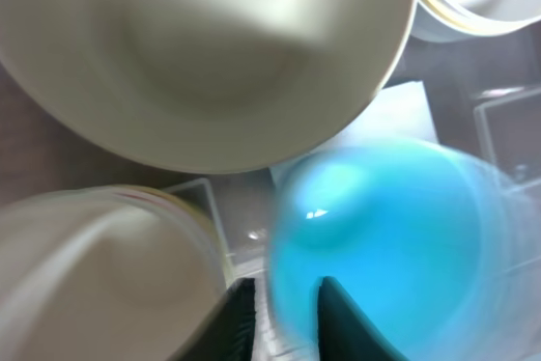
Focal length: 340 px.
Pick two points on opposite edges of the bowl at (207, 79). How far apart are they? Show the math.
Real size ≈ 14.0 cm
Edges: (17, 80), (386, 80)
Apparent size = 386 - 17 = 369 px
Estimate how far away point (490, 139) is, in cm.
25.5
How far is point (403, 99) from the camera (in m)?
0.240
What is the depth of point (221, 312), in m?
0.075
